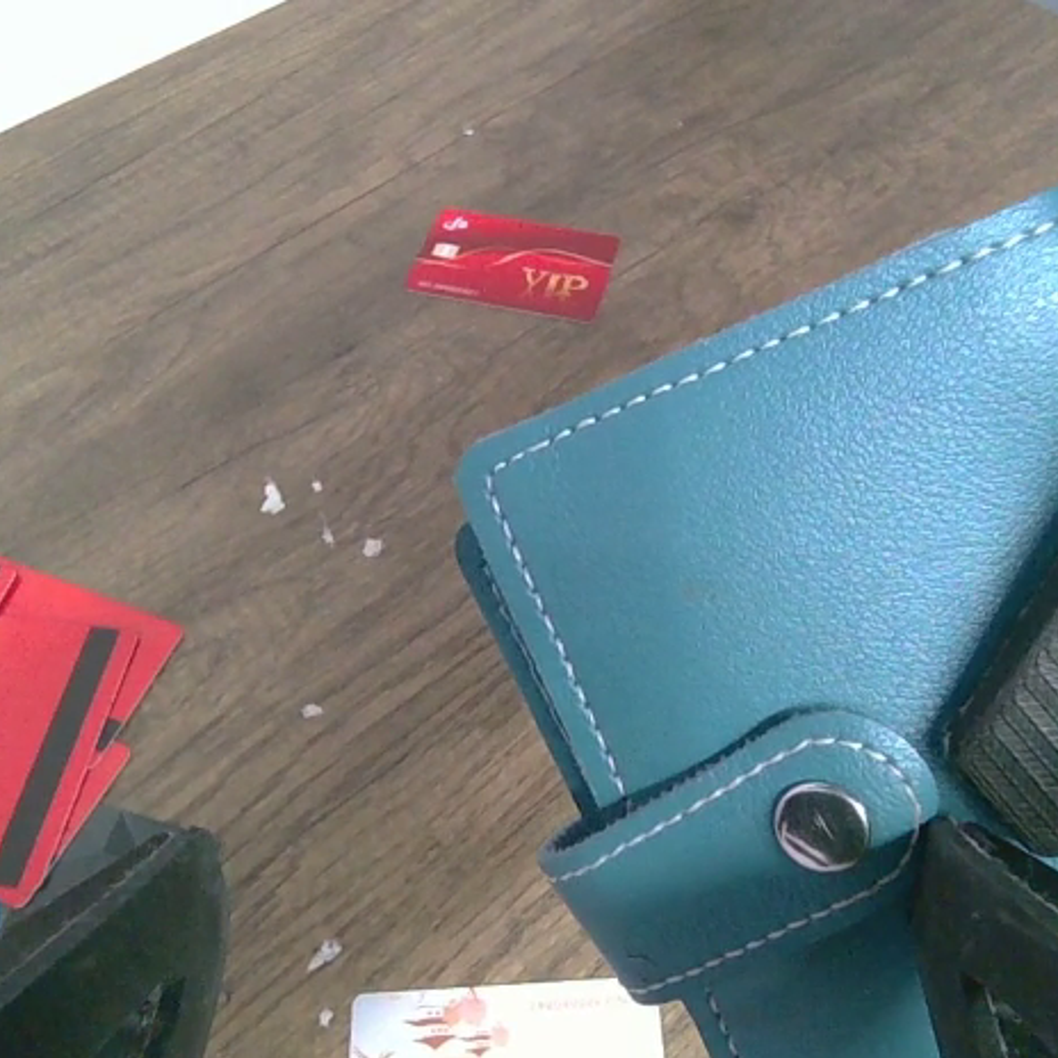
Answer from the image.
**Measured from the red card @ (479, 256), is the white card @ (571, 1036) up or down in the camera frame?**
down

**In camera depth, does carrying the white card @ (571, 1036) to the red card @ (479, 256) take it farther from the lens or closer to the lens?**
farther

